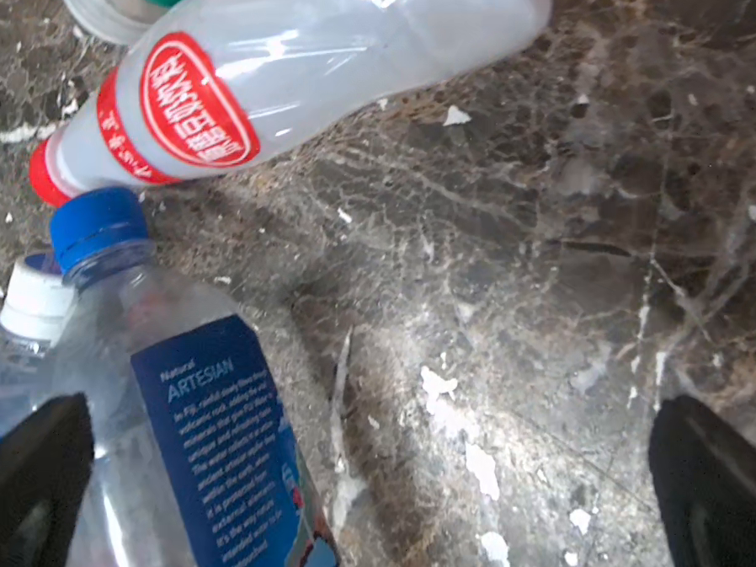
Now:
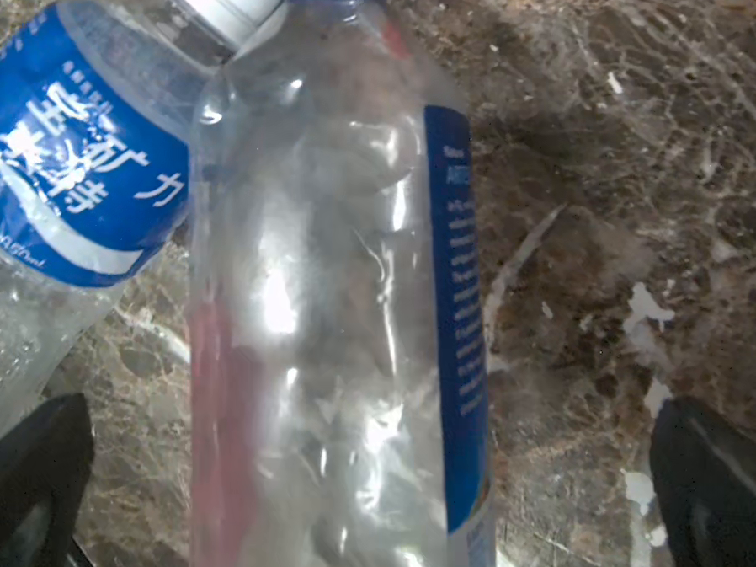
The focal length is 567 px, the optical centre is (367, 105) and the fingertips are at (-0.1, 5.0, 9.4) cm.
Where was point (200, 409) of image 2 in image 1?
out of view
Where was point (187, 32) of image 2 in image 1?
[28, 351]
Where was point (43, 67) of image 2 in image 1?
out of view
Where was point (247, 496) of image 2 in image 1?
out of view
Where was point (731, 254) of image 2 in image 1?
[472, 310]
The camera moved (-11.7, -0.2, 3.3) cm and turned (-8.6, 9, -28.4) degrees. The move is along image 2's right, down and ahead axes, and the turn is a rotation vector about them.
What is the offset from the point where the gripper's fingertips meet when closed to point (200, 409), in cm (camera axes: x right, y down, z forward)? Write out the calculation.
In image 1: out of view, so can't triangulate
Estimated depth ≈ 11.4 cm
Right of the camera ≈ -3.3 cm
Down from the camera ≈ 5.7 cm
From the fingertips = (right, down, depth) - fingertips = (-3.3, 5.7, 11.4) - (-0.1, 5.0, 9.4) = (-3.2, 0.7, 2.0) cm
Would closing now pinch that exact spot? maybe
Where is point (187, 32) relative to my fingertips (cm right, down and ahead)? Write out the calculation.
In image 1: (28, 351)
Lens distortion: small
Without the rotation = (28, 351) rotated by (8.6, -9, 28.4) degrees = (-157, 56)
Shift in x = -157 - 187 = -344 px
Pixels from centre = -157 - 367 = -524 px
Depth = (focal length · move right - pixels from centre · move ahead) / shift = (567 · (-11.7) - (-524) · 3.3) / (-344) = (-6633.9 - (-1729.2)) / (-344) = -4904.7 / (-344) = 14.3 cm
Right of the camera = (x - centre x) · depth / focal length = (187 - 367) · 14.3 / 567 = -4.5 cm
Down from the camera = (y - centre y) · depth / focal length = (32 - 105) · 14.3 / 567 = -1.8 cm
From the fingertips = (right, down, depth) - fingertips = (-4.5, -1.8, 14.3) - (-0.1, 5.0, 9.4) = (-4.4, -6.8, 4.9) cm
Would closing now pinch that exact spot? no
